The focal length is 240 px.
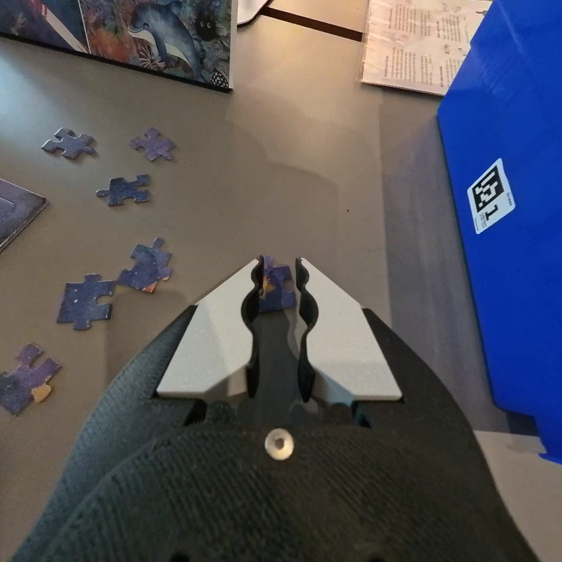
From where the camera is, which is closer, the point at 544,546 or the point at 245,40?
the point at 544,546

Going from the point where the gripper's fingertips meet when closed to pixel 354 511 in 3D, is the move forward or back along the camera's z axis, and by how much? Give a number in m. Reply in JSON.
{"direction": "back", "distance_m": 0.111}

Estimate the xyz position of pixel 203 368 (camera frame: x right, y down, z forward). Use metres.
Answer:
(-0.023, 0.026, 0.070)

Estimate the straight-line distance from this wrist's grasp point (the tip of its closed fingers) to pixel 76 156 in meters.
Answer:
0.200

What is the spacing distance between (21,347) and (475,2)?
0.612 metres

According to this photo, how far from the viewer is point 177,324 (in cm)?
8.5

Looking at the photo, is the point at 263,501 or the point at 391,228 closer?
the point at 263,501

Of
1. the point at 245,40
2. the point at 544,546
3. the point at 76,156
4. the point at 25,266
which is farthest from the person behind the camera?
the point at 245,40

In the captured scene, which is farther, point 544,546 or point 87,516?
point 544,546

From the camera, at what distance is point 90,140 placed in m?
0.206

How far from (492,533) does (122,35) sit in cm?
38.3

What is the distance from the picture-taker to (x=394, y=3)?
0.993 feet

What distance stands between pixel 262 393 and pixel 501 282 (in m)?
0.159

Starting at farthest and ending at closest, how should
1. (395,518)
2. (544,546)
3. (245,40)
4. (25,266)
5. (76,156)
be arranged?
(245,40)
(76,156)
(25,266)
(544,546)
(395,518)

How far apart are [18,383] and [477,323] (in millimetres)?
289

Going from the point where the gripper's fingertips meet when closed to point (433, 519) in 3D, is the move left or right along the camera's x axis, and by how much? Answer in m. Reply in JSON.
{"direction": "right", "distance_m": 0.026}

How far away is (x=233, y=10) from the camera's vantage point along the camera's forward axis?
199 mm

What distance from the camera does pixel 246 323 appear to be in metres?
0.090

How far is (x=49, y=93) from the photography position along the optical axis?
22.5 cm

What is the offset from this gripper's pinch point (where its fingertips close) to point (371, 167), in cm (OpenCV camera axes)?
(8.0, -8.5, 5.5)

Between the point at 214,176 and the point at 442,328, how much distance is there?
0.679 ft

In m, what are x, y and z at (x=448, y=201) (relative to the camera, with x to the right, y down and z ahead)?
(0.140, -0.067, 0.197)

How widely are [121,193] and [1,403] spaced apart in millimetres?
152

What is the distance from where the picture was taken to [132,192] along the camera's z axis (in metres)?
0.188

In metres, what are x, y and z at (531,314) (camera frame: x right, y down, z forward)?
(0.130, 0.017, 0.122)

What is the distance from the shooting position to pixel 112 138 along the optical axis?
0.681 feet

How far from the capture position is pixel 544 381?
0.113m
